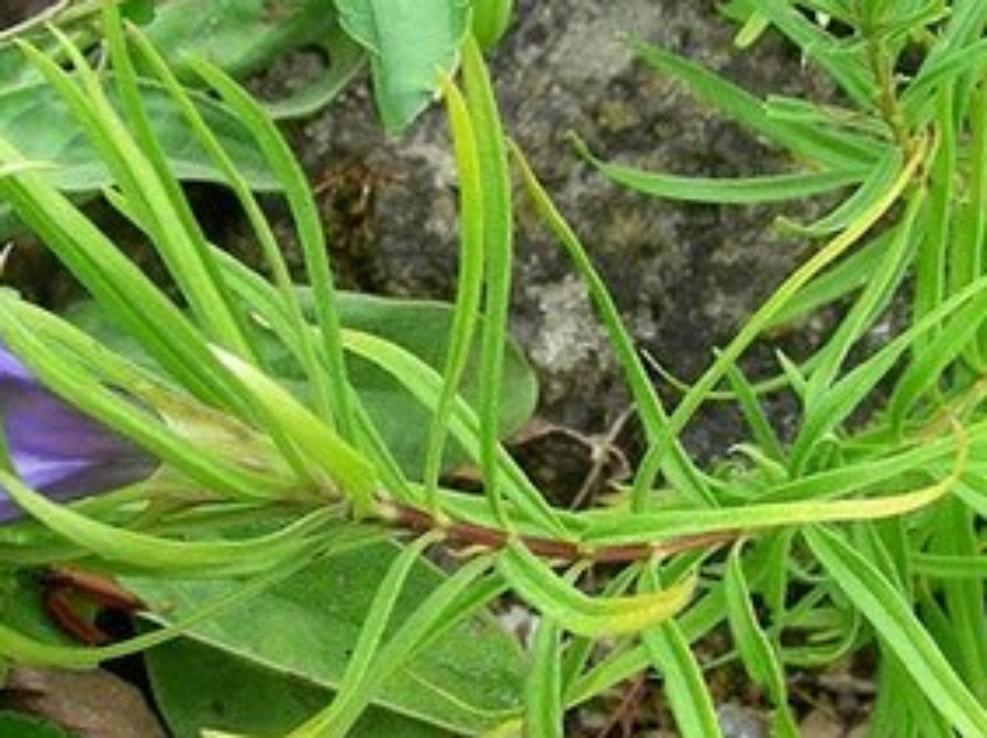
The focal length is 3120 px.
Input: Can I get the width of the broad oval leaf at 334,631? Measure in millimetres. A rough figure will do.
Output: 16
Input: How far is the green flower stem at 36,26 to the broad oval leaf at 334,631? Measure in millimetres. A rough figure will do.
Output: 61
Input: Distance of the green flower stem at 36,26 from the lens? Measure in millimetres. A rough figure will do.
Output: 280
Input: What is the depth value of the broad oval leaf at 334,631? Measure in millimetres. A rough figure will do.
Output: 279
